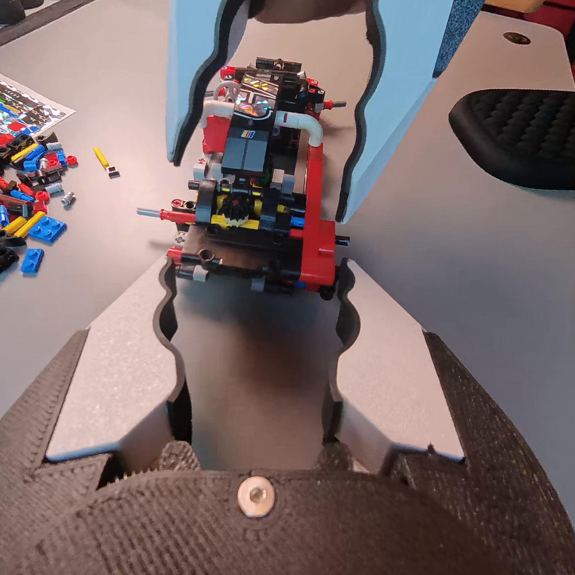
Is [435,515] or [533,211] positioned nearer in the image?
[435,515]

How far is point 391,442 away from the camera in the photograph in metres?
0.06

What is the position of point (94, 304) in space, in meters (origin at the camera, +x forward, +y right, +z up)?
(0.167, -0.112, -0.010)

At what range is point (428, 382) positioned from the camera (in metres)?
0.08

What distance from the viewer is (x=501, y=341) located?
0.646 feet

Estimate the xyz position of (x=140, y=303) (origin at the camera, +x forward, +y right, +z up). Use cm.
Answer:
(9.6, -4.9, -0.5)

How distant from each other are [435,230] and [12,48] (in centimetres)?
44.3

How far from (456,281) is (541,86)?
33.1 centimetres

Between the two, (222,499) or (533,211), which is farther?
(533,211)

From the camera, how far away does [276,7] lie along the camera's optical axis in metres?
0.16

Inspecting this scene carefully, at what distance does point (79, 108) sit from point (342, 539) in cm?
34.3

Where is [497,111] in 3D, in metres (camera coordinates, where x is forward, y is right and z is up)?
(0.300, 0.189, 0.161)

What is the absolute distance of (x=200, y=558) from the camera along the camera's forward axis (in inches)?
1.67

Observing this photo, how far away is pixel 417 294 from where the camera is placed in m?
0.21

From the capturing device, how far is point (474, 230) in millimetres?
244

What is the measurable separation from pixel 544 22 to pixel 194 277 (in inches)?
42.14

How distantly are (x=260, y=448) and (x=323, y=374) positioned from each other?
1.95 inches

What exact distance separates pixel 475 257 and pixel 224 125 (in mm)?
194

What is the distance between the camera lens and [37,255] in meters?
0.17

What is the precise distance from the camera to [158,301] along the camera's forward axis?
98mm
